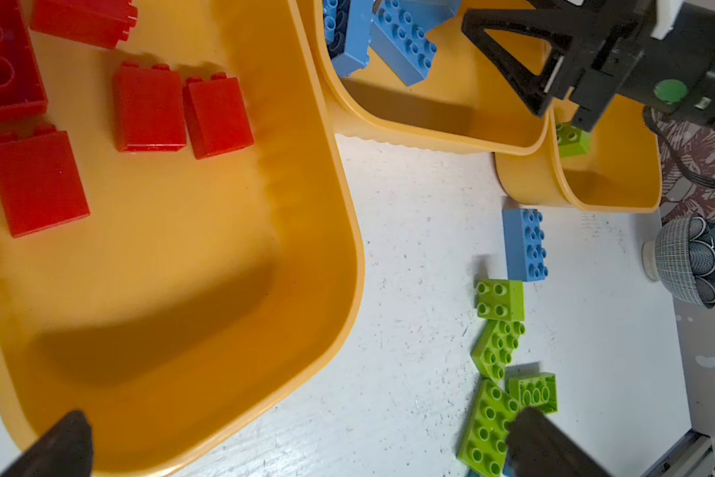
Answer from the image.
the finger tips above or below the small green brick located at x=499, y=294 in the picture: Below.
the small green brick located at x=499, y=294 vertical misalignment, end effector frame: Down: 16.1 cm.
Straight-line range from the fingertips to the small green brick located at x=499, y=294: 32.8 cm.
